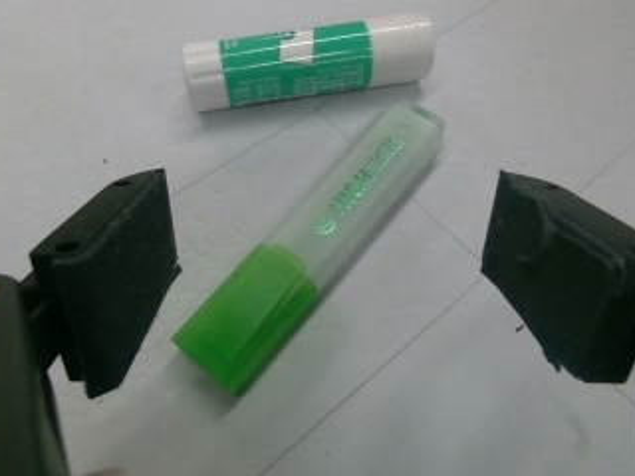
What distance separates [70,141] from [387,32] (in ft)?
0.430

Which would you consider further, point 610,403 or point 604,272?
point 610,403

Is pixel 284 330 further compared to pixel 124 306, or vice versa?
pixel 284 330

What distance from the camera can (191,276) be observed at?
14.2 cm

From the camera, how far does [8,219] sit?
15.0 cm

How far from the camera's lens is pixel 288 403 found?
12.5 centimetres

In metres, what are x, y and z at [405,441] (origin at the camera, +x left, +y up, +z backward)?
(-0.025, -0.057, -0.121)

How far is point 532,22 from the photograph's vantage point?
8.03 inches

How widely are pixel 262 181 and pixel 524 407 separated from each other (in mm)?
112

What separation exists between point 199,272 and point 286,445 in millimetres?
60

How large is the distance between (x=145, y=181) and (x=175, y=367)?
6.3cm

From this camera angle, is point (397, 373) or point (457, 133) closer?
point (397, 373)

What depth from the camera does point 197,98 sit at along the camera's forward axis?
6.38 inches

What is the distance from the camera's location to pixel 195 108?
0.543ft

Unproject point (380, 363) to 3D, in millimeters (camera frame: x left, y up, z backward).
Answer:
(-19, -38, -131)

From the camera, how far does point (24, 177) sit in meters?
0.159

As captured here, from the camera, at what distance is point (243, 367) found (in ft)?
0.391

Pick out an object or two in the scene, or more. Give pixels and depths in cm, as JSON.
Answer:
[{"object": "green highlighter", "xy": [318, 246], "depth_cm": 13.4}, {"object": "green-and-white glue stick", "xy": [308, 62], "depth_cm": 16.1}]
